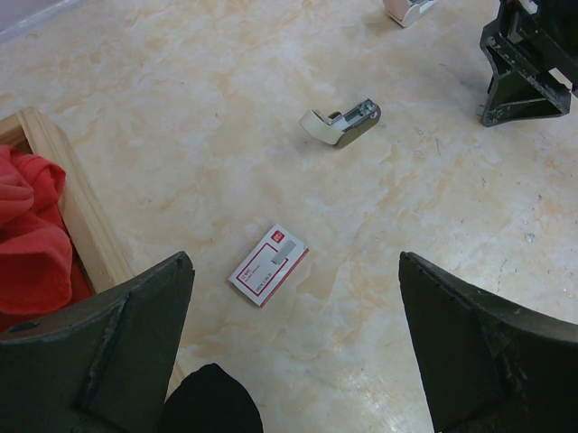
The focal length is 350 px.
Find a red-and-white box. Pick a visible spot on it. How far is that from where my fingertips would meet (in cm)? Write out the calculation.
Where the fingertips would meet: pixel (295, 262), depth: about 14.9 cm
Red-and-white box: pixel (280, 252), depth: about 32.0 cm
Ahead = object depth - fingertip depth = 32.0 - 14.9 = 17.1 cm
Right of the fingertips: about -1.3 cm
Down from the fingertips: about 1.3 cm
Total distance = sqrt(ahead^2 + right^2 + down^2) = sqrt(17.1^2 + (-1.3)^2 + 1.3^2) = 17.2 cm
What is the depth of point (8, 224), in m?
0.236
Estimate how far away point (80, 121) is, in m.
0.388
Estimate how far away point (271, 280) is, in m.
0.313
